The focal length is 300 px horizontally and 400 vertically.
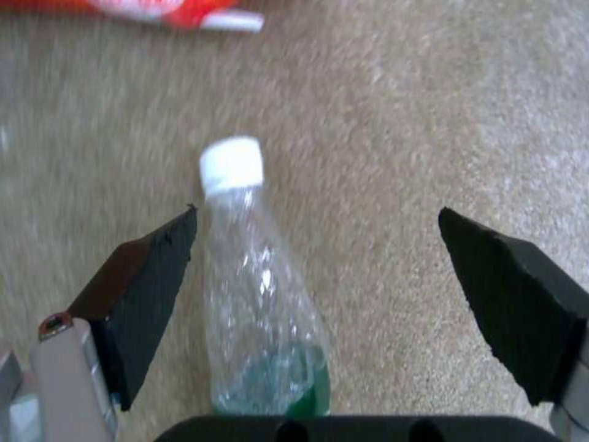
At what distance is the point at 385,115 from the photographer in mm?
235

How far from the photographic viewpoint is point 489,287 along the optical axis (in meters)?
0.095

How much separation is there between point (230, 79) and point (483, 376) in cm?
27.9

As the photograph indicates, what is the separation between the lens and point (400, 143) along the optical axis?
0.783ft

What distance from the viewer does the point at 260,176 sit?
0.200 meters

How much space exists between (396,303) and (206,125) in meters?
0.174

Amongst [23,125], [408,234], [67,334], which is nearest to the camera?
[67,334]

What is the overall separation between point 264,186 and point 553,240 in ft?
0.920

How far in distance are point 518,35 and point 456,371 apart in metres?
0.235

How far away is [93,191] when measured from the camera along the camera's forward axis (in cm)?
18.2

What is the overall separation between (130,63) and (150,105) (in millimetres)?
23

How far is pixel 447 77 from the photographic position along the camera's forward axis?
0.826 ft

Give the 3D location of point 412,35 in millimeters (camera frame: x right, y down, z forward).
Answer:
(96, -114, 243)

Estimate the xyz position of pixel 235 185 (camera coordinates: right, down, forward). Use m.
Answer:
(-0.038, -0.017, 0.188)

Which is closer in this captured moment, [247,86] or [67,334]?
[67,334]

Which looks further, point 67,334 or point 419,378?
point 419,378

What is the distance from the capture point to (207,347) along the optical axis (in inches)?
7.35

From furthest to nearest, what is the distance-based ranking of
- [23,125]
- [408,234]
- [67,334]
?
[408,234] > [23,125] > [67,334]

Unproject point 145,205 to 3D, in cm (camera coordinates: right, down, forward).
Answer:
(-9.5, -0.7, 18.9)

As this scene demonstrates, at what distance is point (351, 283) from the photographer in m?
0.227

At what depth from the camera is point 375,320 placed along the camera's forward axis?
232 millimetres

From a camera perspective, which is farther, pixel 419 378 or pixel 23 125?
pixel 419 378

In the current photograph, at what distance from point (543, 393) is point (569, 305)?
19mm
